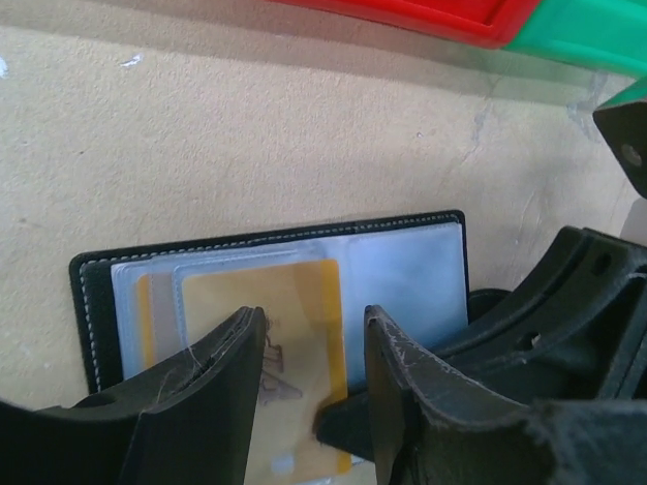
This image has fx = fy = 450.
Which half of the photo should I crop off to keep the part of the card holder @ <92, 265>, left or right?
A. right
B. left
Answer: A.
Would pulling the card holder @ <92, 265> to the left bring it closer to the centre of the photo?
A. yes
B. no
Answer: B.
